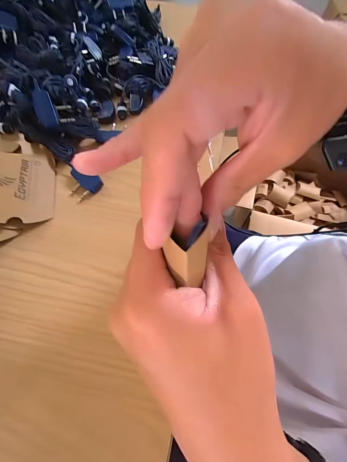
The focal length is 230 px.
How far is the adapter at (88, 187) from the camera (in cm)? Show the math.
Opposite edges: (79, 172), (79, 203)
Actual size: about 3.0 cm
Apparent size = 203 - 172 = 31 px
Depth = focal length * actual size / apparent size = 230 * 3.0 / 31 = 22.3 cm
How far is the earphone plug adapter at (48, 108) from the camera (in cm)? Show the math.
Opposite edges: (38, 87), (52, 128)
Actual size: about 4.3 cm
Apparent size = sqrt((52 - 38)^2 + (128 - 87)^2) = 43 px
Depth = focal length * actual size / apparent size = 230 * 4.3 / 43 = 23.0 cm
